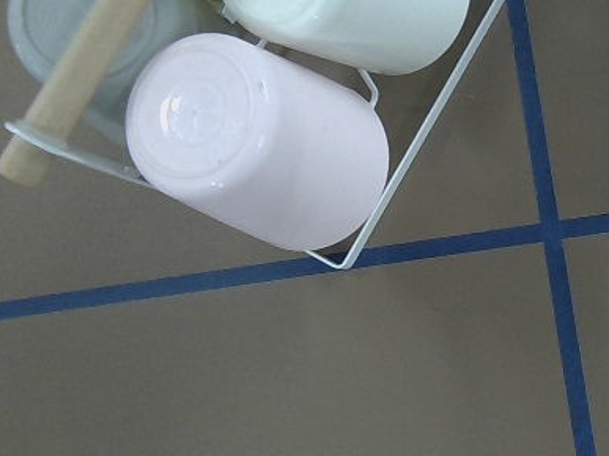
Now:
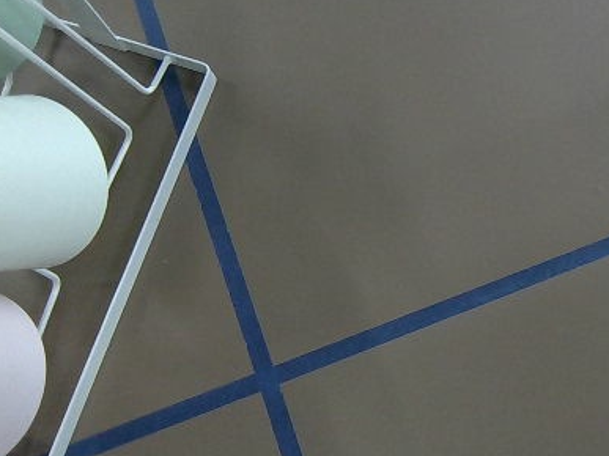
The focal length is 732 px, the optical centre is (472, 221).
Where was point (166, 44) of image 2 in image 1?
out of view
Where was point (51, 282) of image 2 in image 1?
[370, 93]
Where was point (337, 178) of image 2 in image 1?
out of view
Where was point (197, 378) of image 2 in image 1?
[485, 215]
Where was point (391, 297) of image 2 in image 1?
out of view
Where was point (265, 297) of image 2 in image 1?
[562, 152]
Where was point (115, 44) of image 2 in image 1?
out of view
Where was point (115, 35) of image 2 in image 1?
out of view
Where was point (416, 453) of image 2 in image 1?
out of view
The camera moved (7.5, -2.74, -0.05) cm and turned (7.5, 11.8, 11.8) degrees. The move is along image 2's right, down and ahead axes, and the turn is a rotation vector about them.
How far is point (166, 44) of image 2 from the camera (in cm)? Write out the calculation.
Match in image 1: out of view, so can't triangulate
Depth ≈ 42.1 cm
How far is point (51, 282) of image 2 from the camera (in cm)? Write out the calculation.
Match in image 1: (370, 93)
Lens distortion: small
Corrected for the turn = (370, 93) rotated by (-7.5, -11.8, -11.8) degrees = (197, 226)
Shift in x = 197 − 51 = 146 px
Pixels from centre = 197 − 472 = -275 px
Depth = (focal length × move right − pixels from centre × move ahead) / shift = (732 × 7.5 − (-275) × (-0.05)) / 146 = (5490 − 13.75) / 146 = 5476.25 / 146 = 37.5 cm
